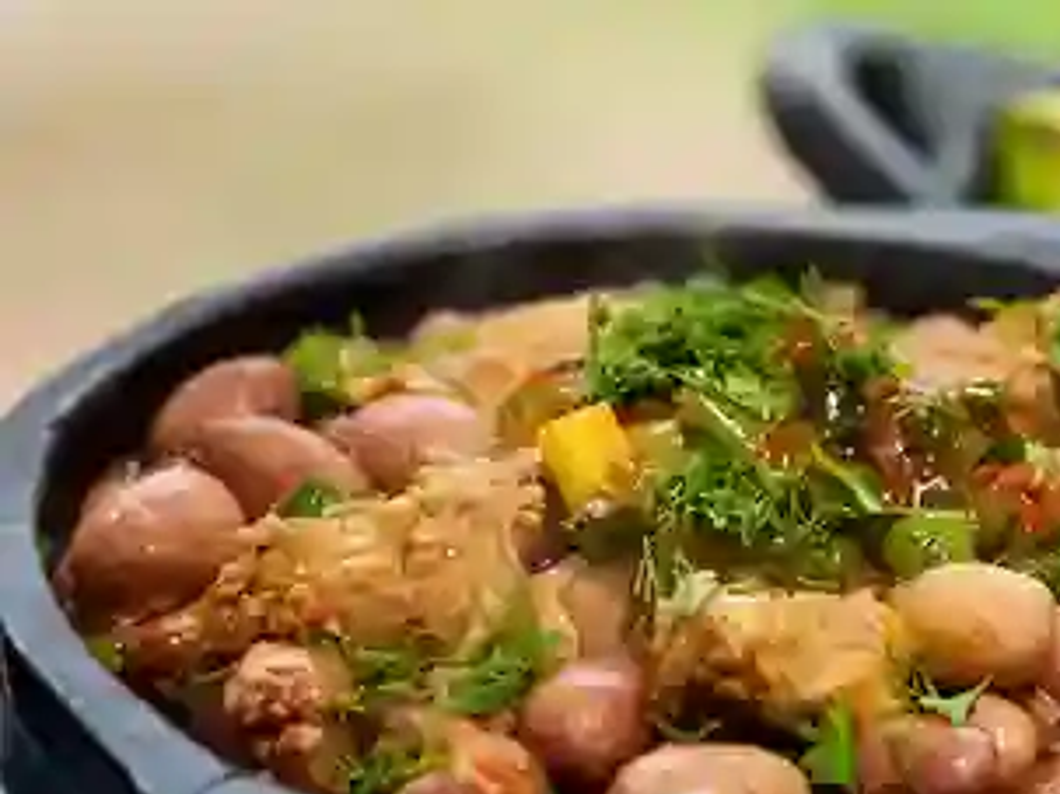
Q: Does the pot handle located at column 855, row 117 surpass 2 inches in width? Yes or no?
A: no
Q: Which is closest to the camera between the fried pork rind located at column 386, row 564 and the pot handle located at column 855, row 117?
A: the fried pork rind
